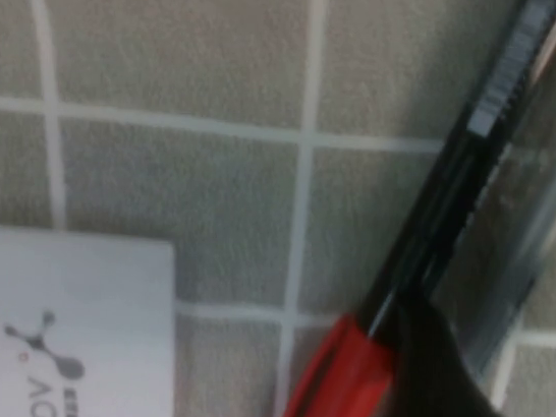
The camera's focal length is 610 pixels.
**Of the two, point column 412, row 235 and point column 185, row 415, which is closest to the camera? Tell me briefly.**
Point column 412, row 235 is closer.

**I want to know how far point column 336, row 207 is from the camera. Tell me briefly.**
I'd estimate 5.2 inches.

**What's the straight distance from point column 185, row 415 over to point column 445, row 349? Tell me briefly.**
Somewhere around 3.4 inches.

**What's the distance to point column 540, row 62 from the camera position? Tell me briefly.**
I'd estimate 4.4 inches.

